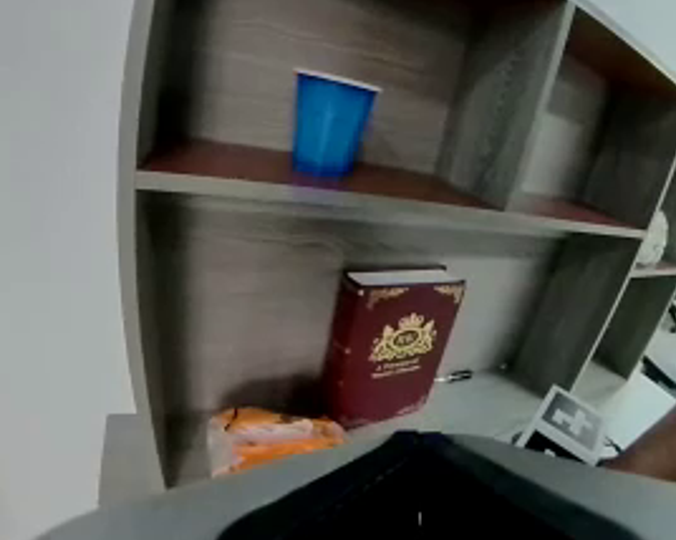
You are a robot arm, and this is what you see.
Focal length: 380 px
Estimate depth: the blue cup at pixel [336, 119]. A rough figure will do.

Roughly 0.28 m from the viewpoint.

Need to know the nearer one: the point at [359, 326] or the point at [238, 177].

The point at [238, 177] is closest.

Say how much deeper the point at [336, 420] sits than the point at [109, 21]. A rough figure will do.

Around 0.22 m, I think.

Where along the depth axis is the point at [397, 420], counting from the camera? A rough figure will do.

0.53 m, roughly.

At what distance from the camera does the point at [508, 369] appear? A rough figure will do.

Roughly 0.68 m from the viewpoint.

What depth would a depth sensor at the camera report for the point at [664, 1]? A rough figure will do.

The depth is 0.40 m.

